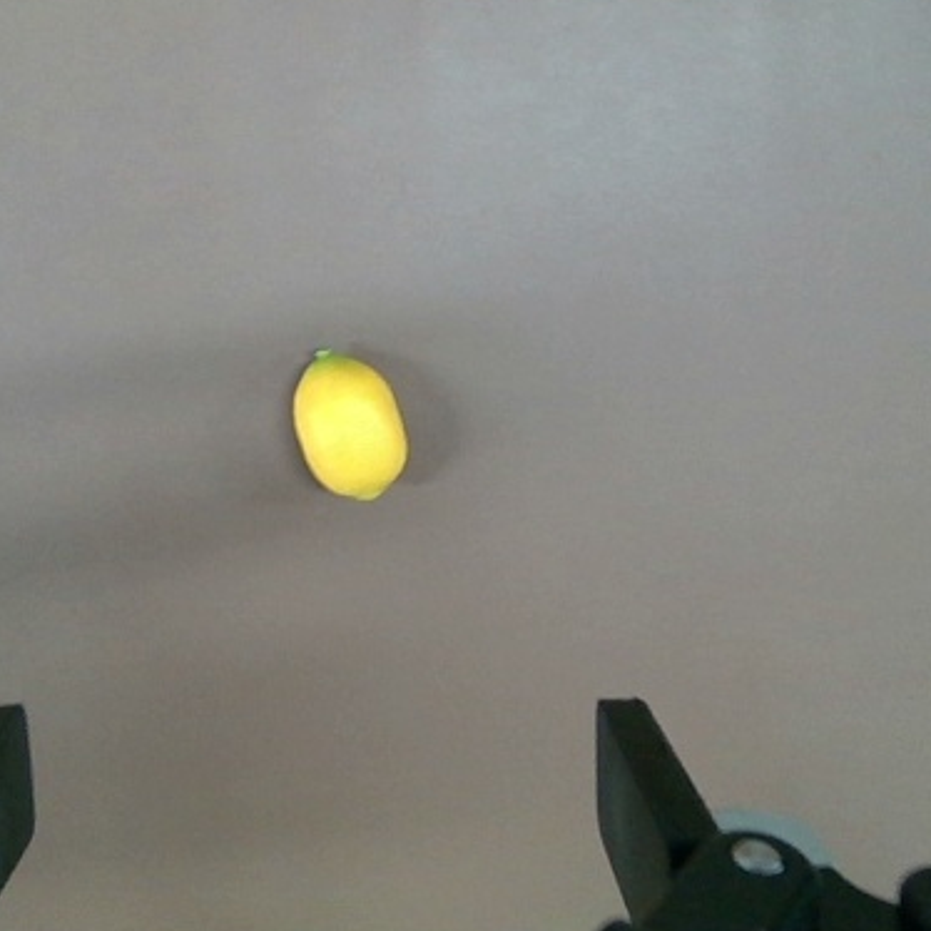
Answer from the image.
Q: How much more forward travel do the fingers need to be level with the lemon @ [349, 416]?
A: 38.8cm
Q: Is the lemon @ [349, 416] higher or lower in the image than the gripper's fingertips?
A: higher
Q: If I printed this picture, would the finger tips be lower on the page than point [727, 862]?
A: no
